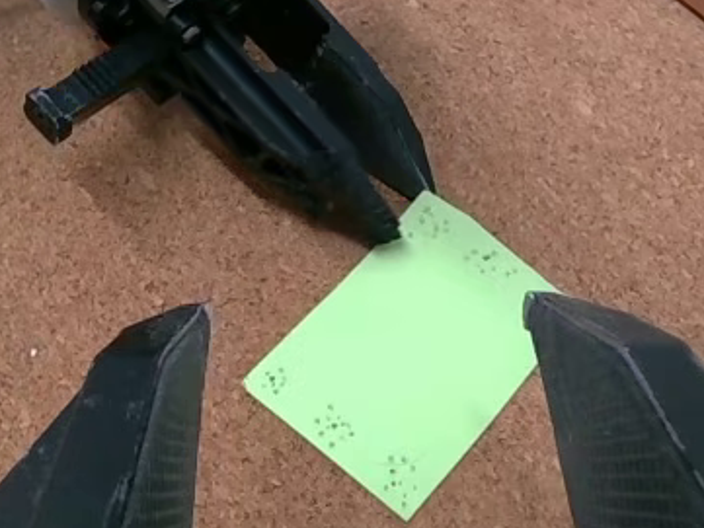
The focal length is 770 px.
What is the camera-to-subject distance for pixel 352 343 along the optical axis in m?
0.195

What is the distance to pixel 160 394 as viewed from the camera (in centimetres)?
7.6

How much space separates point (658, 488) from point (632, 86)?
20.2 cm

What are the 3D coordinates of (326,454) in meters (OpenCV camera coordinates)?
(-0.006, 0.045, 0.180)

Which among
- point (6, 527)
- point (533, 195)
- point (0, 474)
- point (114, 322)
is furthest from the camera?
point (533, 195)

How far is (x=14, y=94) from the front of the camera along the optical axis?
227mm

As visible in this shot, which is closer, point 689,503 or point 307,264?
point 689,503

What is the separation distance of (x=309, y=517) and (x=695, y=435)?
11.8cm

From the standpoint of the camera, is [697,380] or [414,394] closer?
[697,380]

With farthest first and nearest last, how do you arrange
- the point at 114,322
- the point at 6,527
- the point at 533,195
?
the point at 533,195, the point at 114,322, the point at 6,527

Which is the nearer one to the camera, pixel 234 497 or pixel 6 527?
pixel 6 527

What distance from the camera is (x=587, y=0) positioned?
0.875ft

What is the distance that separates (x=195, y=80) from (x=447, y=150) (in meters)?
0.077

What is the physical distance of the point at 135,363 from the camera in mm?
80

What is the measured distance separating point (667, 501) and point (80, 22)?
0.615ft

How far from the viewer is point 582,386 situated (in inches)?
3.48

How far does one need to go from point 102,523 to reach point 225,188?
0.160 metres

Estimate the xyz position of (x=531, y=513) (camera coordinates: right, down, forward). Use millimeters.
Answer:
(40, 57, 178)

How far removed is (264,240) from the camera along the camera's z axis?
208 millimetres

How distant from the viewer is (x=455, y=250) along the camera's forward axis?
0.211m

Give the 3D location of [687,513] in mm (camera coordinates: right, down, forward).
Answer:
(28, 21, 67)

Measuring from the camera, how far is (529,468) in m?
0.183
